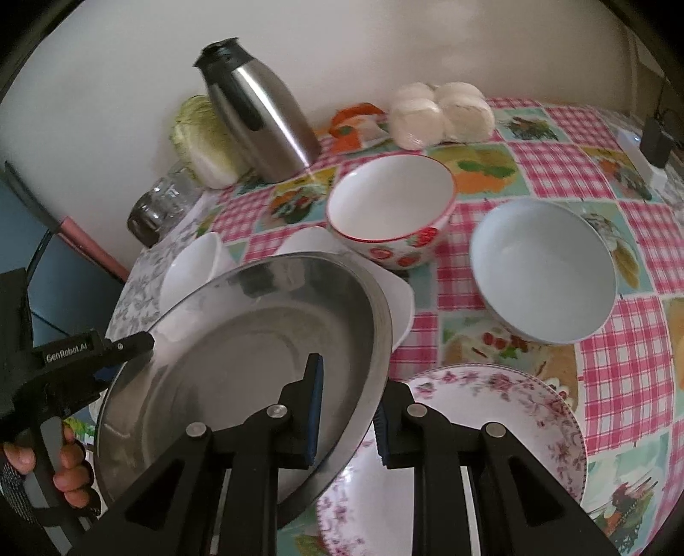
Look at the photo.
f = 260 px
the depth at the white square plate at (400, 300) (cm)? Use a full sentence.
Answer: Relative to the camera, the white square plate at (400, 300) sits at a depth of 18.5 cm.
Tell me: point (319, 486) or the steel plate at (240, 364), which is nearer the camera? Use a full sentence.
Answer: In the comparison between point (319, 486) and the steel plate at (240, 364), the closer to the camera is point (319, 486).
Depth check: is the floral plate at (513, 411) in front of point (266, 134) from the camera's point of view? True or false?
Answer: true
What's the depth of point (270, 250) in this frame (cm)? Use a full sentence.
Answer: Point (270, 250) has a depth from the camera of 31.6 cm.
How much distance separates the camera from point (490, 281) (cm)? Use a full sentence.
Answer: Along the camera's viewing axis, point (490, 281) is 15.5 cm out.
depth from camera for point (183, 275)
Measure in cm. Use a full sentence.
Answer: Measured from the camera, point (183, 275) is 30.8 cm away.
